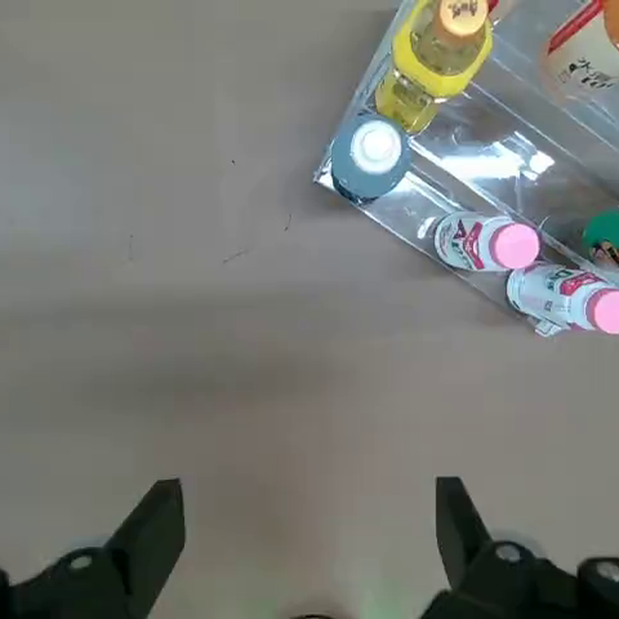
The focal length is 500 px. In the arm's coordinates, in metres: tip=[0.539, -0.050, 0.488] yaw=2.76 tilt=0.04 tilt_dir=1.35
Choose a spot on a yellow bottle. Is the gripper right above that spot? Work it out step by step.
Yellow bottle: at (444, 41)
Where the gripper would land: (333, 295)
Offset right in the picture ~ 0.075 m
Offset up in the picture ~ 0.195 m
Picture right, in the arm's axes = (cos(yaw), sin(yaw)) = (cos(2.76), sin(2.76)) = (-0.928, 0.372)
Picture up, in the arm's axes = (-sin(yaw), cos(yaw)) = (-0.372, -0.928)
Move = offset right * picture right + offset up * picture up = 0.075 * (-0.928, 0.372) + 0.195 * (-0.372, -0.928) = (-0.142, -0.153) m
New position = tip + move = (0.539, -0.050) + (-0.142, -0.153) = (0.397, -0.203) m
Length of the move = sqrt((-0.142)**2 + (-0.153)**2) = 0.209 m
Lined up (within 0.02 m)? 0.209 >= 0.02, so no
